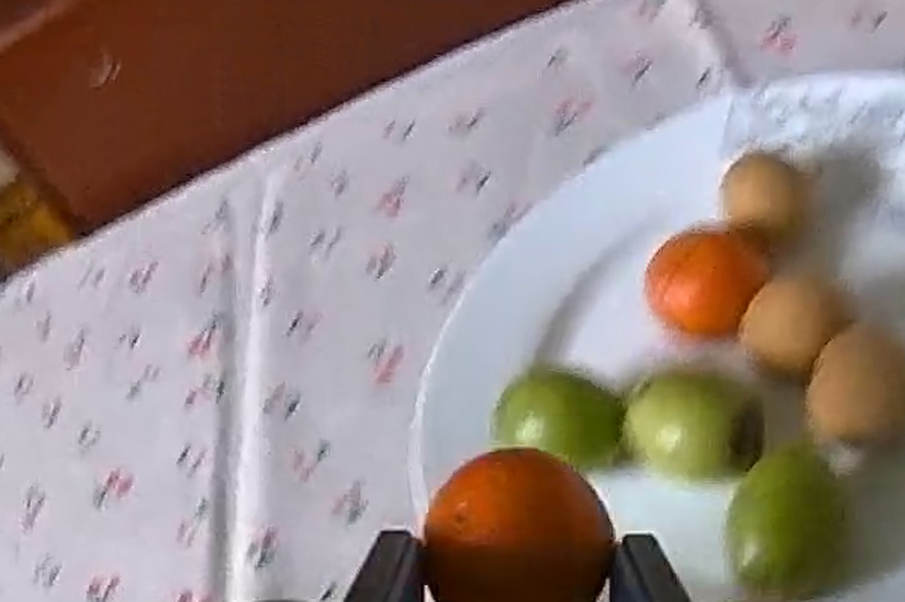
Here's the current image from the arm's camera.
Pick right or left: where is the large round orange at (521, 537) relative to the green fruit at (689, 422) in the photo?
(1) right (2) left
2

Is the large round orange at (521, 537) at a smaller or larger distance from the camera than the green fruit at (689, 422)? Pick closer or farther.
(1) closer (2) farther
1

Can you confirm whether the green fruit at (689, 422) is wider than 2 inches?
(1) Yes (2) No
2

